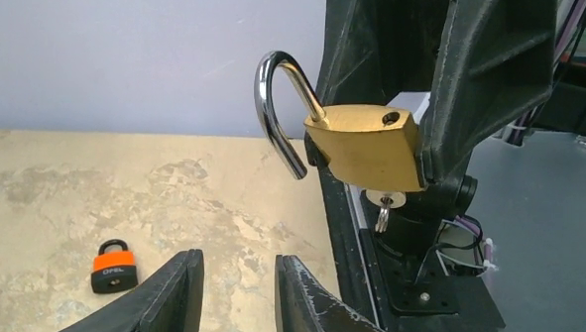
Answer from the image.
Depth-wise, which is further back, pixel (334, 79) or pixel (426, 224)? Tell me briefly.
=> Comparing pixel (334, 79) with pixel (426, 224), the object at greater depth is pixel (426, 224).
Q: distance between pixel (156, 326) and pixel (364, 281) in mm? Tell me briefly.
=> Straight-line distance, pixel (156, 326) to pixel (364, 281): 411 mm.
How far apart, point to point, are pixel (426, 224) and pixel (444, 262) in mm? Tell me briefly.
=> Between pixel (426, 224) and pixel (444, 262), the distance is 94 mm.
